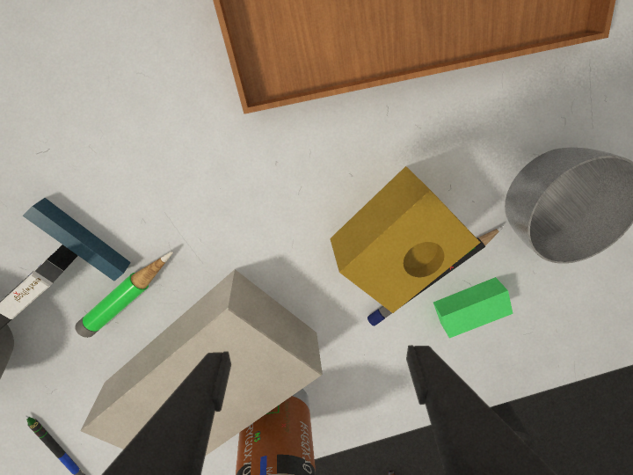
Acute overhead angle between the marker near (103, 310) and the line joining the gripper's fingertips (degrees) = 38
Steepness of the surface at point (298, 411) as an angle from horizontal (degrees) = 90
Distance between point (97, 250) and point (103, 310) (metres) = 0.050
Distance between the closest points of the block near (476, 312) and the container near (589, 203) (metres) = 0.040
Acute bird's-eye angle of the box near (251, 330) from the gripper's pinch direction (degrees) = 40
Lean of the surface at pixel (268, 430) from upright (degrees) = 0
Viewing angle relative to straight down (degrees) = 29
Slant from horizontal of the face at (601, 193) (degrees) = 77
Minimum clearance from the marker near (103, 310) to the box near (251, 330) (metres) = 0.037
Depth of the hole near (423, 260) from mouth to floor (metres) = 0.011
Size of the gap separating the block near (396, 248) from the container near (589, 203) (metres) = 0.038
